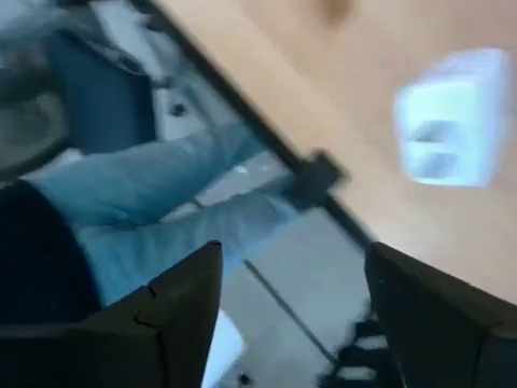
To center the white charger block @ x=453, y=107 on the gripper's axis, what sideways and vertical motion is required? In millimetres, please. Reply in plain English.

To line the gripper up with the white charger block @ x=453, y=107 in its own frame, it should move 53 millimetres right and 43 millimetres up.

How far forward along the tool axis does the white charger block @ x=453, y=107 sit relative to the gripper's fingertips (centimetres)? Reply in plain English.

The gripper's remaining advance to be level with the white charger block @ x=453, y=107 is 2.2 centimetres.

